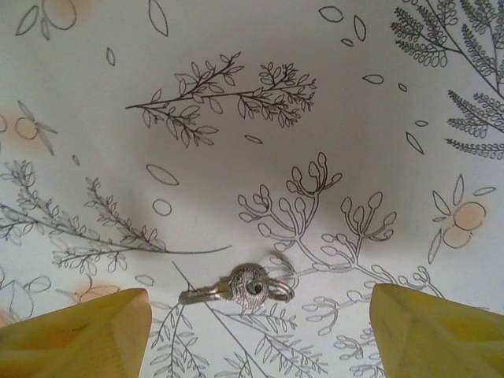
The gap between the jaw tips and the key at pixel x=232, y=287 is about 0.8 inches.
